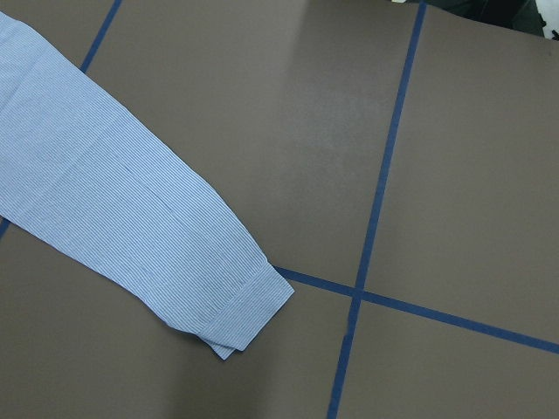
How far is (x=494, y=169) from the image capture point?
0.482 m

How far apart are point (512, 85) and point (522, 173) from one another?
0.122 m

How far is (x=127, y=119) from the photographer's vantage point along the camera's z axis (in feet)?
1.622

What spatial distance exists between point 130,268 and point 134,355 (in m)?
0.091

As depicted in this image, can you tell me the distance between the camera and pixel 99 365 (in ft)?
1.353

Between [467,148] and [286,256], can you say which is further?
[467,148]

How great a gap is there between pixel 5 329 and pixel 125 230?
155 mm

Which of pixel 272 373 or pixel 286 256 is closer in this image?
pixel 272 373

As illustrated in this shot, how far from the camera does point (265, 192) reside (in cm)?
47.1

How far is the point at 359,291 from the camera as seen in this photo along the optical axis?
43.8 centimetres

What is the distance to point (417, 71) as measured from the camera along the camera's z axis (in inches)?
20.49

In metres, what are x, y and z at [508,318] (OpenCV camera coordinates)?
(0.245, 0.118, 0.433)

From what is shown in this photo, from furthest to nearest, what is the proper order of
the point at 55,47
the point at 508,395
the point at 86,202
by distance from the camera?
the point at 55,47 > the point at 86,202 > the point at 508,395

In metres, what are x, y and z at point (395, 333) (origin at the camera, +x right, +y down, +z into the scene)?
(0.121, 0.133, 0.426)

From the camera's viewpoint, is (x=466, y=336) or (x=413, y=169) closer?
(x=466, y=336)

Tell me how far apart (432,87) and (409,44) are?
6.9cm

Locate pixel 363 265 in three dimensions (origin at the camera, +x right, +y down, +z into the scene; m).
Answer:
(0.092, 0.064, 0.447)

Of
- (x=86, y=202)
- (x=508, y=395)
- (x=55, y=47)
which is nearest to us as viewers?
(x=508, y=395)

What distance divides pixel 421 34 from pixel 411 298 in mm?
347

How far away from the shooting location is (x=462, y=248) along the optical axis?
0.454m

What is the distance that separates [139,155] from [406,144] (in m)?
0.321

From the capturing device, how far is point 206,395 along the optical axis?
0.406 metres

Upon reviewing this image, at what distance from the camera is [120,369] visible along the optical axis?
0.412 m
